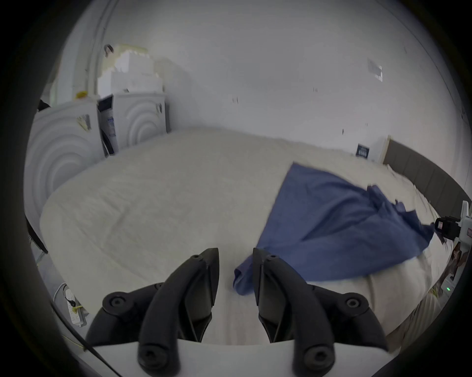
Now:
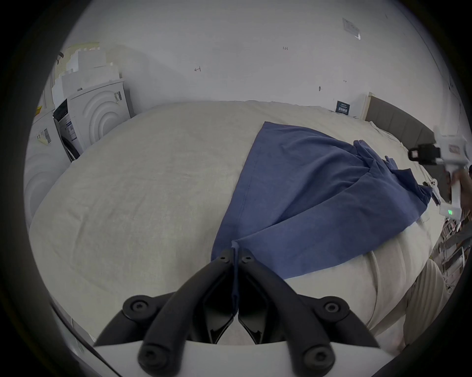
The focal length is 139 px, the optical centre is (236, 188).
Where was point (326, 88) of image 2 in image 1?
[348, 132]
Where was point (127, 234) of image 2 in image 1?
[174, 234]
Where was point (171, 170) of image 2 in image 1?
[216, 191]
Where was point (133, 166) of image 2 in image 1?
[178, 178]
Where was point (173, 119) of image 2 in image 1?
[211, 144]
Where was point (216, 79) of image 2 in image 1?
[251, 112]
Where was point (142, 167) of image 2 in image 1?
[187, 182]
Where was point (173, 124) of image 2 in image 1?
[213, 149]
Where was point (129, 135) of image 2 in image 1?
[169, 148]
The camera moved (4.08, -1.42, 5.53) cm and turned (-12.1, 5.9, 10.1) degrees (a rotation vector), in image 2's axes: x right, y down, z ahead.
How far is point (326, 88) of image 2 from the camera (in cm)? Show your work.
Match in image 1: (348, 132)
Lens distortion: too large to triangulate
Depth by eye ~ 82.3 cm
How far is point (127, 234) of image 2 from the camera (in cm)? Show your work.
Match in image 1: (174, 234)
Lens distortion: too large to triangulate
Depth by eye ~ 14.7 cm
